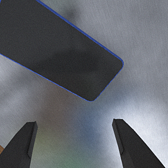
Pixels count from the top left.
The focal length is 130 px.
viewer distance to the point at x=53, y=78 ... 161 mm
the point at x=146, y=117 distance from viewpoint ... 217 mm
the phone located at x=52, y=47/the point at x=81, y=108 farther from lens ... the point at x=81, y=108
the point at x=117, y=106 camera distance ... 202 mm
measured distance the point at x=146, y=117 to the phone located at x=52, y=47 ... 182 mm
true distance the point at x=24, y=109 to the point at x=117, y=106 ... 142 mm
